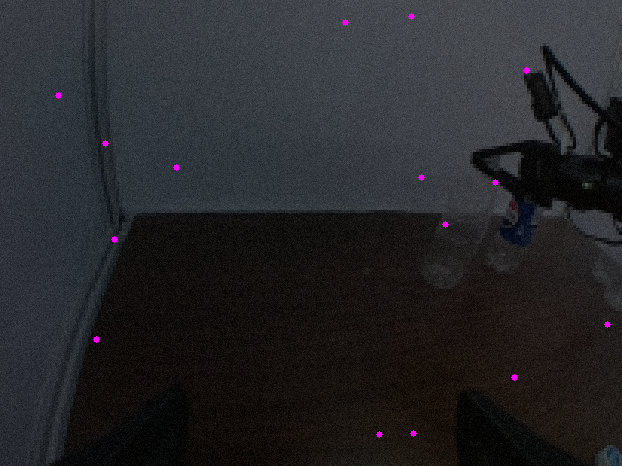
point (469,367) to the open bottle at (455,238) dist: 15.9 cm
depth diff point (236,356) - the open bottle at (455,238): -7.3 cm
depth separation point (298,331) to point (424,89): 17.9 cm
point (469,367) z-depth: 33.3 cm
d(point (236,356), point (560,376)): 40.2 cm
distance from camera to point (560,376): 32.2 cm
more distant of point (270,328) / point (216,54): point (216,54)
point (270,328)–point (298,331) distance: 3.2 cm
